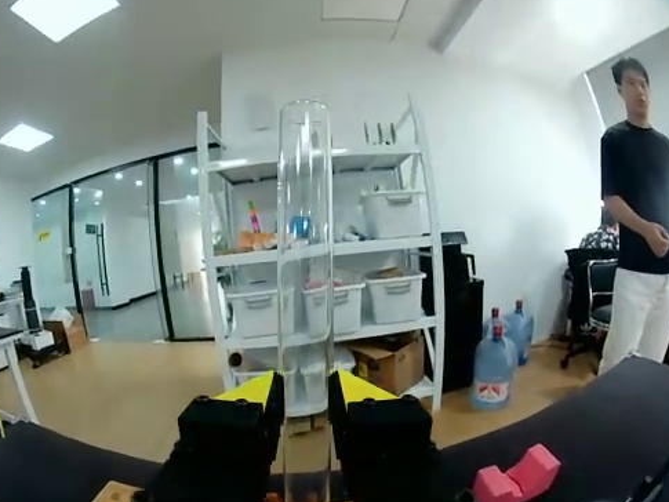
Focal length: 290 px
Work out which of the spot at column 471, row 484 and the spot at column 119, row 291 is closer to the camera.
[a] the spot at column 119, row 291
[b] the spot at column 471, row 484
b
From where this photo was taken, how far away is the spot at column 355, row 111?
[a] 101 centimetres
[b] 185 centimetres
b
Judging by depth only, is the spot at column 134, row 482 nearer to the viewer than the spot at column 386, row 77?
[a] No
[b] Yes
b
Camera distance of the spot at column 108, row 91?
[a] 86 centimetres
[b] 124 centimetres
[c] 178 centimetres
c
Give the depth of the spot at column 120, row 214 relative to the camera.
[a] 309 centimetres
[b] 159 centimetres
[c] 1165 centimetres
[d] 600 centimetres
a
Tell me the distance between the spot at column 134, row 482 and the spot at column 471, row 484.
[a] 19 centimetres
[b] 37 centimetres
[c] 72 centimetres
[d] 10 centimetres
b
